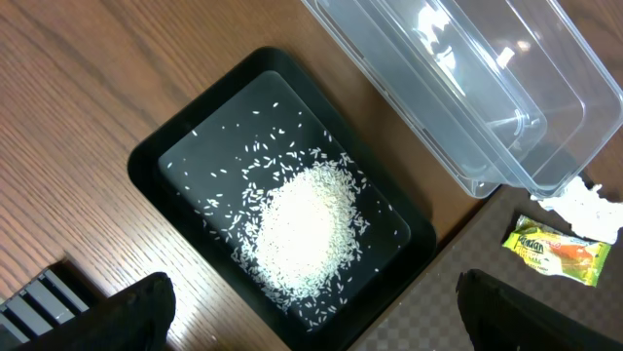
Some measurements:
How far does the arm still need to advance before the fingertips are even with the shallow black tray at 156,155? approx. 8.8 in
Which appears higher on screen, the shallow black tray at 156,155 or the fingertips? the shallow black tray at 156,155
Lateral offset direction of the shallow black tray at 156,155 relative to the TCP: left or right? left
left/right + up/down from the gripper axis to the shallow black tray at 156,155 left 6.3 in, then down 1.9 in
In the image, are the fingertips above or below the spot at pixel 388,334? above
